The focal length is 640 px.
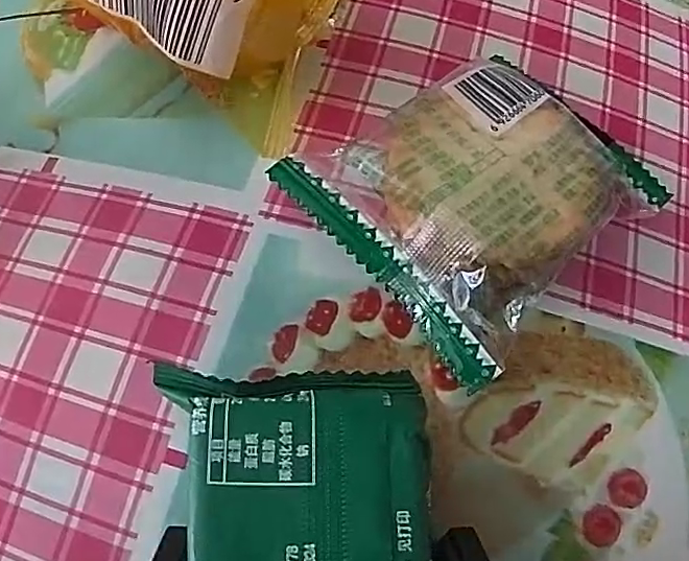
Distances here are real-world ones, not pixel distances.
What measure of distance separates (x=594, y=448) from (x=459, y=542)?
46 millimetres

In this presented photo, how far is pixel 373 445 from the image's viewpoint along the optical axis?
0.108 metres

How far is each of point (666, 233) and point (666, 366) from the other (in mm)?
40

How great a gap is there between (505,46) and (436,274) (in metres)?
0.090

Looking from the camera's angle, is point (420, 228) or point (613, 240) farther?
point (613, 240)

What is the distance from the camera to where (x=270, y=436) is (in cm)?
10.8

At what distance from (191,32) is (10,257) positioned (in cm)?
7.2

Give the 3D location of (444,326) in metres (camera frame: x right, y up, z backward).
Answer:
(0.021, -0.010, -0.137)

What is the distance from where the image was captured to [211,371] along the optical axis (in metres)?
0.137

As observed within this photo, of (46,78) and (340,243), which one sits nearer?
(340,243)

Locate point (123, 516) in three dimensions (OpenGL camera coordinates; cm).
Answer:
(-4.6, -4.8, -12.1)

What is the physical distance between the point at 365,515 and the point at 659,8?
198 millimetres

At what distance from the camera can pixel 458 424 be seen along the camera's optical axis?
0.134 metres

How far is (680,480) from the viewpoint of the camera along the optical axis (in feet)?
0.425

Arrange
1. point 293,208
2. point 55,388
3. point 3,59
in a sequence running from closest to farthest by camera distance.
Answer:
point 55,388 < point 293,208 < point 3,59

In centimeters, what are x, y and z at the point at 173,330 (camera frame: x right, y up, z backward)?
(-3.8, -1.1, -14.1)

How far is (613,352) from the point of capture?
14.4 centimetres

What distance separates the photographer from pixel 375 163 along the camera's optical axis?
13.9cm

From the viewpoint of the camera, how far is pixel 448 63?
17.9 centimetres

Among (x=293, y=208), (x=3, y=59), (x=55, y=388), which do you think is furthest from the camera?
(x=3, y=59)

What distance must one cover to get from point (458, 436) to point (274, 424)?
4.5cm

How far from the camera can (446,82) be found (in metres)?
0.152
